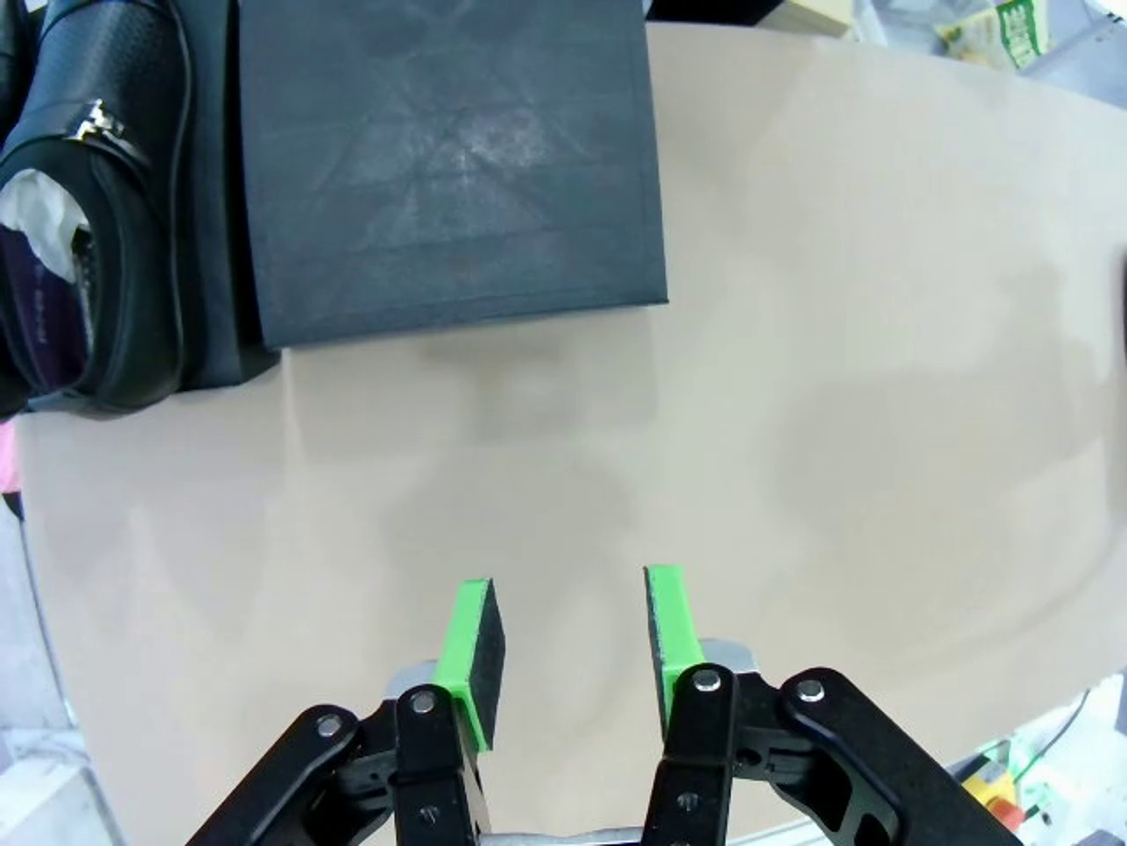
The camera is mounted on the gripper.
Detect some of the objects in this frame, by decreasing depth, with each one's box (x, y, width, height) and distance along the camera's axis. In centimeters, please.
green and white packet: [937, 0, 113, 70]; 114.4 cm
black box: [239, 0, 427, 347]; 29.2 cm

